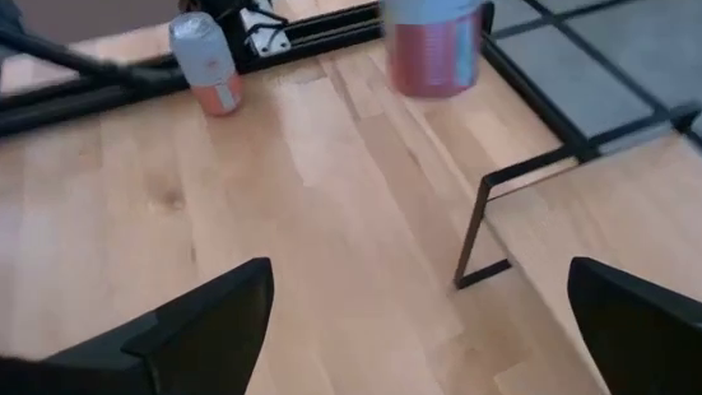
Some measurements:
Q: how much left or right till im lined up with the can at pixel (431, 13)
A: 0.017 m right
Q: 0.33 m forward along the gripper axis — would that still leave it short of the can at pixel (431, 13)?
A. Yes B. No
A: B
Q: For the gripper to line up with the can at pixel (431, 13), what vertical move in the end effector's frame is needed?
A. 0.082 m down B. 0.082 m up
A: B
